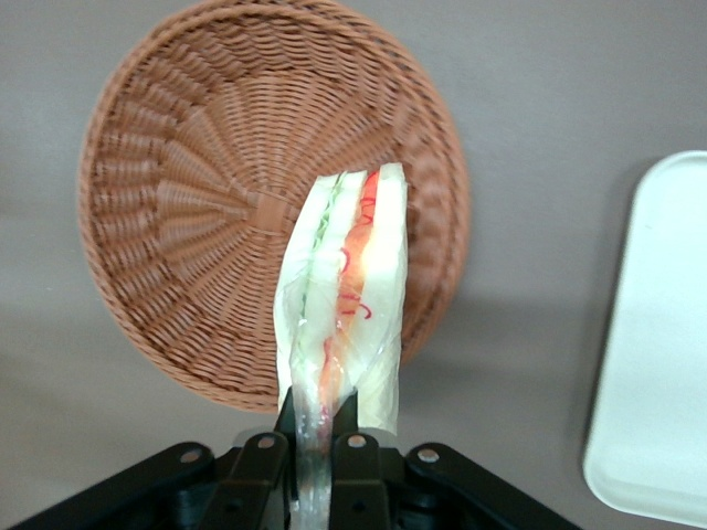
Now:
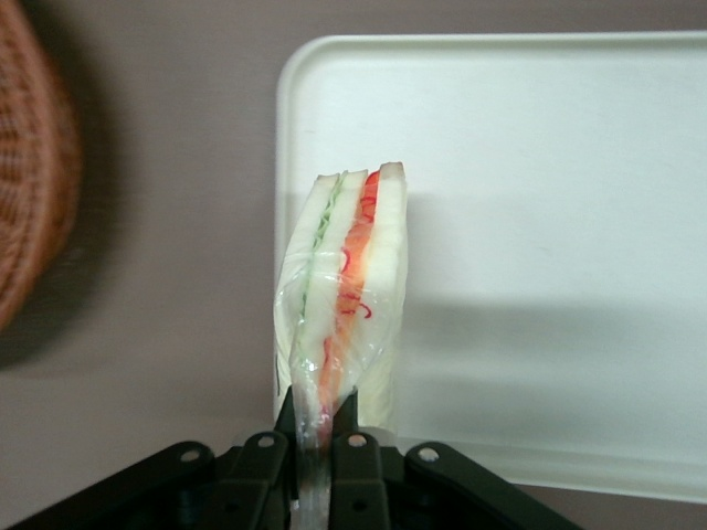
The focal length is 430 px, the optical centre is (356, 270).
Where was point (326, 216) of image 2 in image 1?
moved
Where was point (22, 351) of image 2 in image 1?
hidden
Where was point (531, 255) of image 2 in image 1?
out of view
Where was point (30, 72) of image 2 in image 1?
[457, 180]
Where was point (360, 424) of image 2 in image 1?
moved
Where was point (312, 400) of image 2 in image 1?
moved
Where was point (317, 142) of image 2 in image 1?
[650, 236]
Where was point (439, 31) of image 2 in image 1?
out of view
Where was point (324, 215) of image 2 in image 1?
moved
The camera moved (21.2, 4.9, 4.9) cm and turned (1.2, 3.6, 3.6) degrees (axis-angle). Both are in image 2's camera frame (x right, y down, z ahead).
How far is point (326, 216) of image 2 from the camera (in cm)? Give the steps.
Match in image 1: it moved, so can't triangulate
Depth ≈ 18.7 cm
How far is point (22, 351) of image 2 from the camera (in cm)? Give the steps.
Match in image 1: hidden, so can't triangulate
Depth ≈ 31.0 cm
